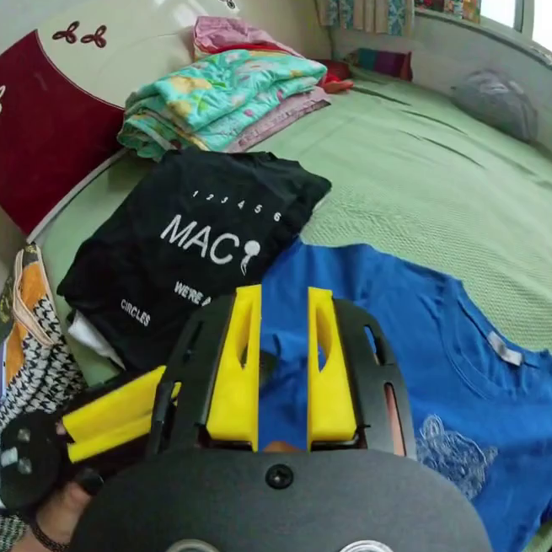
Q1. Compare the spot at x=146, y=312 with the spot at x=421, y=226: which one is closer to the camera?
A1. The spot at x=146, y=312

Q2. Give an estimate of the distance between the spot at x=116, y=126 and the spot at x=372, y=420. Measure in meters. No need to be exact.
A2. Approximately 0.82 metres

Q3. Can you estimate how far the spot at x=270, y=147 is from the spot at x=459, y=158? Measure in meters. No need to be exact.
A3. Approximately 0.47 metres

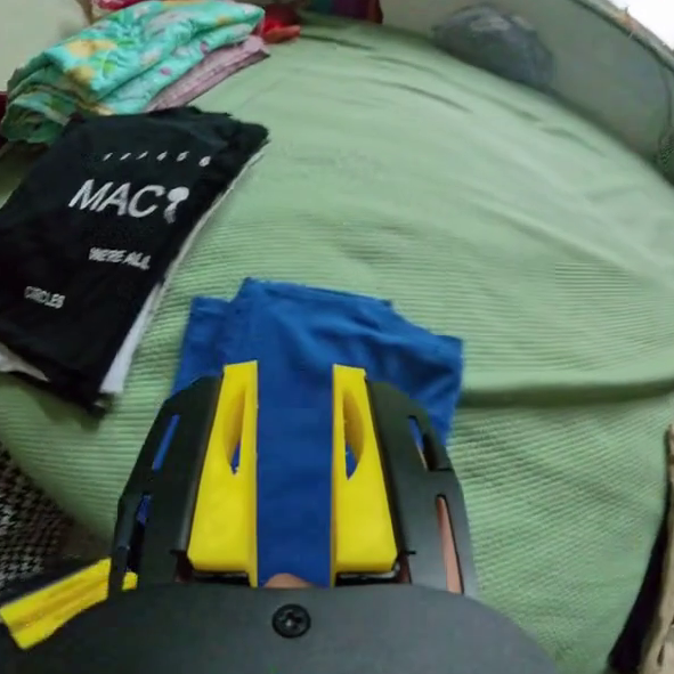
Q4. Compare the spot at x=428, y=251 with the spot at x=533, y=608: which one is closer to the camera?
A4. The spot at x=533, y=608

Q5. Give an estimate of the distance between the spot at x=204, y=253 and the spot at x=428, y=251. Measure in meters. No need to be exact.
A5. Approximately 0.23 metres

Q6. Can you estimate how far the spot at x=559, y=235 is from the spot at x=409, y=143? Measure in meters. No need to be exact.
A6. Approximately 0.25 metres

